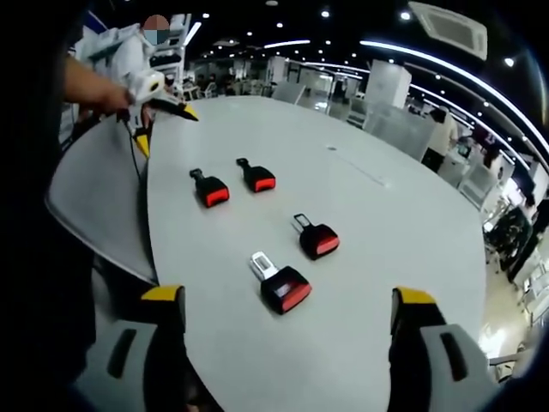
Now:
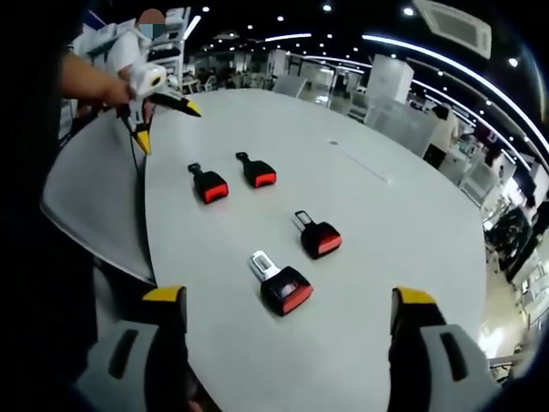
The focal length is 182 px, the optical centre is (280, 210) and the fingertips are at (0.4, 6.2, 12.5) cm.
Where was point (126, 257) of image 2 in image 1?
[129, 257]
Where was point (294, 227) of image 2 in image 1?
[293, 229]
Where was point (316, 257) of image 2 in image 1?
[314, 257]
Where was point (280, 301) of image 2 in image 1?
[279, 300]
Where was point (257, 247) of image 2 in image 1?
[257, 248]
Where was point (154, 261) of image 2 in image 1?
[157, 262]
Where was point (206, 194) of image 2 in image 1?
[207, 198]
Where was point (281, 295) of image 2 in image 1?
[280, 294]
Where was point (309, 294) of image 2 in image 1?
[308, 293]
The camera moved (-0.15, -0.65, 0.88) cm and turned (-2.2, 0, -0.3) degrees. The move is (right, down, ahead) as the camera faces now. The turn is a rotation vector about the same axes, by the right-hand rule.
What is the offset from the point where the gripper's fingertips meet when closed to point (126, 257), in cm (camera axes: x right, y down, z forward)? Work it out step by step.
Match in image 1: (129, 257)
Lens distortion: too large to triangulate
Depth by eye ≈ 17.6 cm
Right of the camera ≈ -20.9 cm
Down from the camera ≈ 6.4 cm
Offset = (right, down, depth) − fingertips = (-20.9, 6.4, 17.6) − (0.4, 6.2, 12.5) = (-21.3, 0.2, 5.1) cm
Would the fingertips close on that exact spot? no
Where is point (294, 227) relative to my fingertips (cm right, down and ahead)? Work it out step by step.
Match in image 1: (293, 229)
Lens distortion: small
Corrected for the turn = (293, 229) rotated by (2.2, 0, 0.3) degrees = (293, 222)
Disparity in y = 222 − 227 = -5 px, too small to triangulate
Depth by eye ≈ 29.9 cm
Right of the camera = (x − centre x) × depth / focal length = (294 − 280) × 29.9 / 182 = 2.3 cm
Down from the camera = (y − centre y) × depth / focal length = (227 − 210) × 29.9 / 182 = 2.8 cm
Offset = (right, down, depth) − fingertips = (2.3, 2.8, 29.9) − (0.4, 6.2, 12.5) = (1.9, -3.4, 17.4) cm
Would the fingertips close on that exact spot? no
